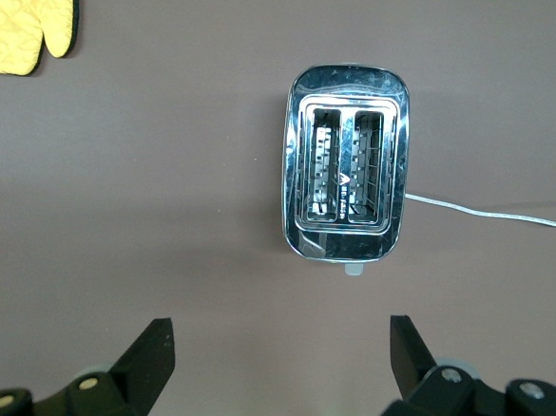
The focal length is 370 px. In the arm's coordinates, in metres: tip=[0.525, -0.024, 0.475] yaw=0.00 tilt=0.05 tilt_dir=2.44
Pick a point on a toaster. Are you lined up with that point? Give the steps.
Toaster: pixel (346, 174)
Where the gripper would land: (304, 216)
Offset right in the picture ≈ 0.054 m
Offset up in the picture ≈ 0.052 m
Picture right, in the arm's axes = (cos(yaw), sin(yaw)) = (cos(0.00), sin(0.00)) = (1.000, 0.000)
Picture up, in the arm's axes = (-sin(yaw), cos(yaw)) = (0.000, 1.000)
Move = offset right * picture right + offset up * picture up = 0.054 * (1.000, 0.000) + 0.052 * (0.000, 1.000) = (0.054, 0.052) m
Goal = tip + move = (0.525, -0.024) + (0.054, 0.052) = (0.579, 0.028) m
Distance to move = sqrt(0.054^2 + 0.052^2) = 0.075 m
Lined up (within 0.02 m)? 0.075 >= 0.02, so no
